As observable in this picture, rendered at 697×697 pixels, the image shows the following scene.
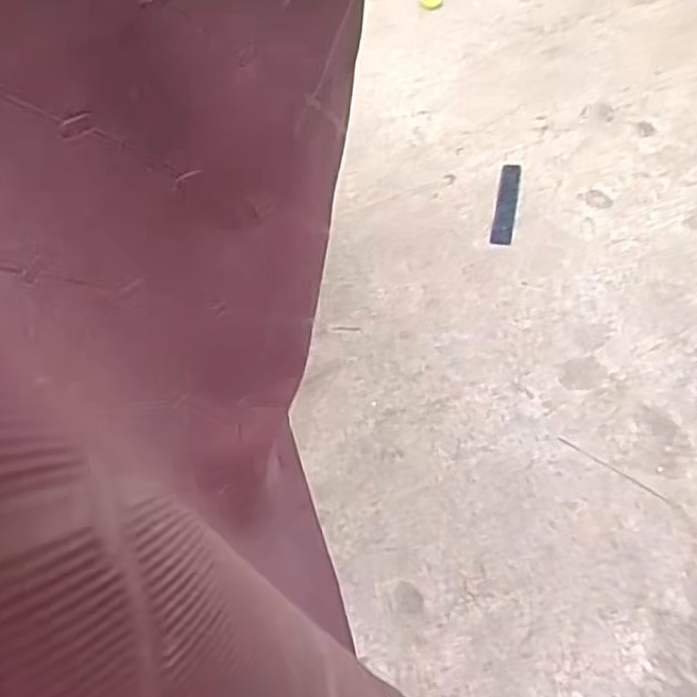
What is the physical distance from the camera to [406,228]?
0.889 meters

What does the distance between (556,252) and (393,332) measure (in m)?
0.214

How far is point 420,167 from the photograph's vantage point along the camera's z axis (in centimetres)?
94.6

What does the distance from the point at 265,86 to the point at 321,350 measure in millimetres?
531

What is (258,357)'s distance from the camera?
37.8 cm

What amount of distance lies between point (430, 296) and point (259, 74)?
575 millimetres

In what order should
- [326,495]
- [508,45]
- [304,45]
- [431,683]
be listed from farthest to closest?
[508,45]
[326,495]
[431,683]
[304,45]

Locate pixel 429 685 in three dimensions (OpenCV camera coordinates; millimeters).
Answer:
(67, 278, 614)

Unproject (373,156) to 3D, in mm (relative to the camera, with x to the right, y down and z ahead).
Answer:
(32, -245, 951)

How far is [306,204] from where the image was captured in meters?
0.374

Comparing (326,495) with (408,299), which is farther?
(408,299)

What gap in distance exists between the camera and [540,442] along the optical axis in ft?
2.401

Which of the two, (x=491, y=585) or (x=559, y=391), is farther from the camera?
(x=559, y=391)

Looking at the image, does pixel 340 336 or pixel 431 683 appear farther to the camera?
pixel 340 336

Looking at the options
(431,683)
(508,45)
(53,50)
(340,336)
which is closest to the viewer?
(53,50)

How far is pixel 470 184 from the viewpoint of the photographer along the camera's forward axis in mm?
930

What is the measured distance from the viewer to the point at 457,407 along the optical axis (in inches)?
29.93

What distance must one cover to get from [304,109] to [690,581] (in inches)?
21.92

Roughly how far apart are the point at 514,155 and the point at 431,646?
1.984 ft

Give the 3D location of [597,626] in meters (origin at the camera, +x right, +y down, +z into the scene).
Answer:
(0.213, 0.237, 0.636)

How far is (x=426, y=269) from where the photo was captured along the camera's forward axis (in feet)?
2.798

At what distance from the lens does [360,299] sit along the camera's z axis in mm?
839

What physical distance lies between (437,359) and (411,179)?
0.267 m
